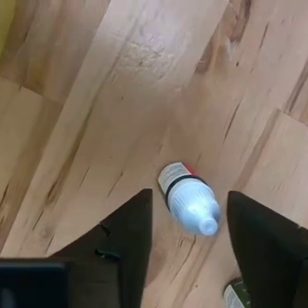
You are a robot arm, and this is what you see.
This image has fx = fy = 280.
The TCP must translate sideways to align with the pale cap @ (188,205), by 0.4 centimetres to the left.
